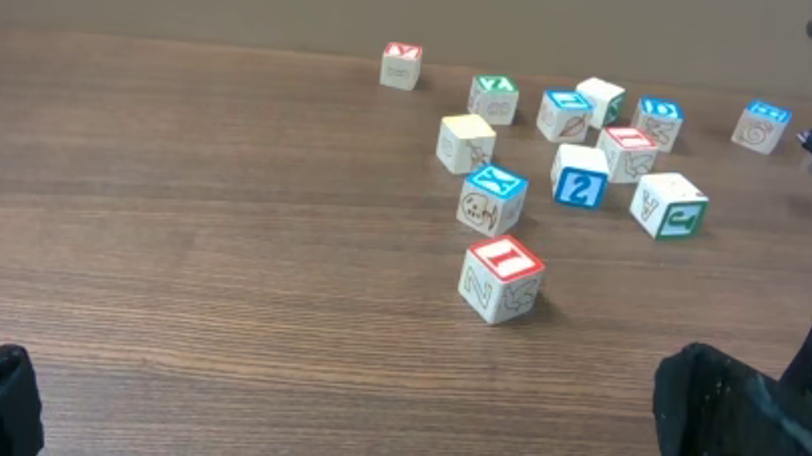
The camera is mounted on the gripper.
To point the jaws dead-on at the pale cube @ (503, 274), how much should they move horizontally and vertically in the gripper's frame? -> 7.3 cm to the right, 12.8 cm down
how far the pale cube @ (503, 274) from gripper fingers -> approx. 24.5 cm
